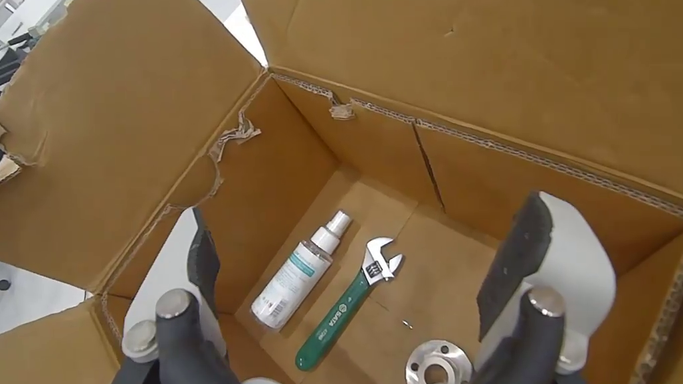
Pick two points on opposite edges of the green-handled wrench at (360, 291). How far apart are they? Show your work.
Physical size ≈ 15.2 cm
Opposite edges: (310, 371), (393, 239)
Apparent size = √((393 − 310)² + (371 − 239)²) = 156 px
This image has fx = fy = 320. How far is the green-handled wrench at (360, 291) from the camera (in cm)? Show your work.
Distance = focal length × physical size ÷ apparent size = 320 × 15.2 ÷ 156 = 31.2 cm
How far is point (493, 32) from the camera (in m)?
0.132
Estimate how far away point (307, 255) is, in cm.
32.1
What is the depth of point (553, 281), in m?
0.080
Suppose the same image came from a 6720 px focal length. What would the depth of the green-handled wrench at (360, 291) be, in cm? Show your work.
Distance = focal length × physical size ÷ apparent size = 6720 × 15.2 ÷ 156 = 654.8 cm
